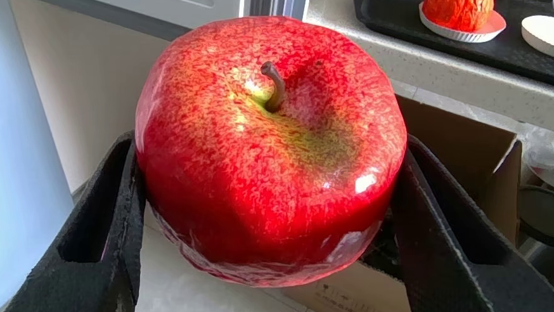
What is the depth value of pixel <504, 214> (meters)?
Roughly 1.02 m from the viewpoint.

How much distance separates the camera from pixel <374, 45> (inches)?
Close to 21 in.

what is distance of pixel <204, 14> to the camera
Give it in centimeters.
About 50 cm.

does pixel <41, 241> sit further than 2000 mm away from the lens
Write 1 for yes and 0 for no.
0

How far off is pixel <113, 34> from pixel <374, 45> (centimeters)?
roughly 82 cm

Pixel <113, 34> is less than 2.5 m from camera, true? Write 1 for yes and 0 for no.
1

